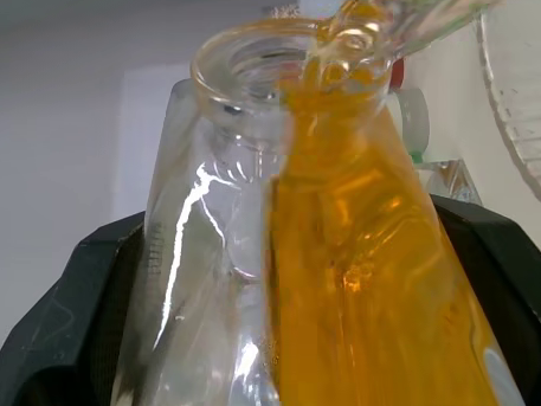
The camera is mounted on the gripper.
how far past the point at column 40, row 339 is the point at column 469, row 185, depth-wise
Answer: approximately 28.6 centimetres
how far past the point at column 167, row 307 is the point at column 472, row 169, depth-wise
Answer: approximately 27.9 centimetres
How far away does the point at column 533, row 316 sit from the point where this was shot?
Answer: approximately 6.5 centimetres
